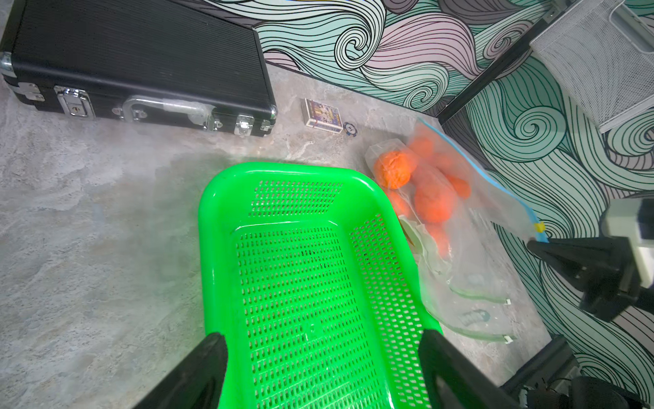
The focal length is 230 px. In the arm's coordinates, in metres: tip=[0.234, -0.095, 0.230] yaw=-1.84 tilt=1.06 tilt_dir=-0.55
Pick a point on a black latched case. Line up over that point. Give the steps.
Black latched case: pixel (130, 60)
Going straight down, the gripper lands at: (238, 345)
Offset right in the picture ≈ -0.194 m
Offset up in the picture ≈ 0.295 m
Picture right, in the arm's axes = (cos(yaw), sin(yaw)) = (cos(-1.84), sin(-1.84)) = (-0.266, -0.964)
Picture up, in the arm's axes = (-sin(yaw), cos(yaw)) = (0.964, -0.266)
Move = offset right · picture right + offset up · picture up = -0.194 · (-0.266, -0.964) + 0.295 · (0.964, -0.266) = (0.336, 0.109) m
Target = tip + move = (0.234, -0.095) + (0.336, 0.109) = (0.570, 0.014) m
Length of the move = √(0.336² + 0.109²) = 0.353 m
Lined up before the move (within 0.02 m)? 0.353 ≥ 0.02, so no
